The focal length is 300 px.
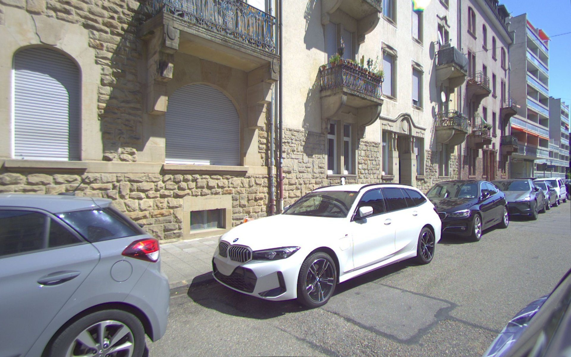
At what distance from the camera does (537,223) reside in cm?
969

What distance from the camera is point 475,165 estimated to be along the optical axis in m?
23.1

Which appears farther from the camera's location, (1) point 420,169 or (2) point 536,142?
(2) point 536,142

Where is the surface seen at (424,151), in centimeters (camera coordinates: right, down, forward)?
(799, -125, 1654)

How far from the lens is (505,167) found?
2920 centimetres

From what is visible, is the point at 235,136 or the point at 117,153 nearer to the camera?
the point at 117,153

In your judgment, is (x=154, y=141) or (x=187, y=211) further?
(x=187, y=211)

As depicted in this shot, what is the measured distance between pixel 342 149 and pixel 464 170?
562 inches

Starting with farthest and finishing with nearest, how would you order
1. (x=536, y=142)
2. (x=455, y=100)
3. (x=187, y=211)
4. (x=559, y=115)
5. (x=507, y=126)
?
(x=559, y=115)
(x=536, y=142)
(x=507, y=126)
(x=455, y=100)
(x=187, y=211)

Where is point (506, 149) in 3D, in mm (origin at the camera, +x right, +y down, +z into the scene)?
(21471, -2317, 28190)

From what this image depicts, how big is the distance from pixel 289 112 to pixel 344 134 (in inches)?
132

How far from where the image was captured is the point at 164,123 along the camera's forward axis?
22.3 ft

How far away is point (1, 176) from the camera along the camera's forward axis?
491 centimetres

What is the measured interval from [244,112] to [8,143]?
503 cm

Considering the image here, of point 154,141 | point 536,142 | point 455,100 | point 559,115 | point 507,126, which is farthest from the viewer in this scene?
point 559,115

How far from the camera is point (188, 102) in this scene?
7422mm

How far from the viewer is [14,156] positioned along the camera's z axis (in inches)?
203

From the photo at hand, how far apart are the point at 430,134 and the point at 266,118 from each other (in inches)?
478

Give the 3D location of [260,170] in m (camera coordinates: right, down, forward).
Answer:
(-0.62, -0.14, 8.62)

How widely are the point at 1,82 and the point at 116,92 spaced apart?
5.69 feet

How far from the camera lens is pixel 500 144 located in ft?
90.4

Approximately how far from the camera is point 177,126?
23.6ft

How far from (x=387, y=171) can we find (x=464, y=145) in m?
10.5
